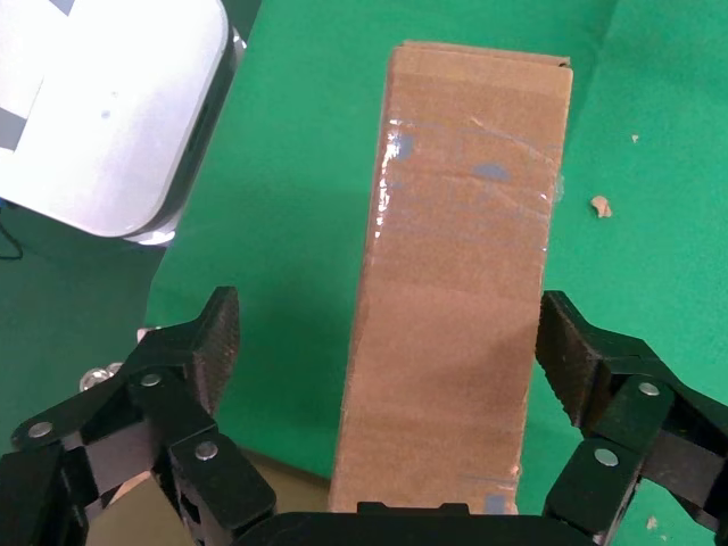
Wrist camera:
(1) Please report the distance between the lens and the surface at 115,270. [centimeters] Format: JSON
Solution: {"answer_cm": 103.6}
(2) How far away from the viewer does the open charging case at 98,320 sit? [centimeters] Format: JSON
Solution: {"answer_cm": null}
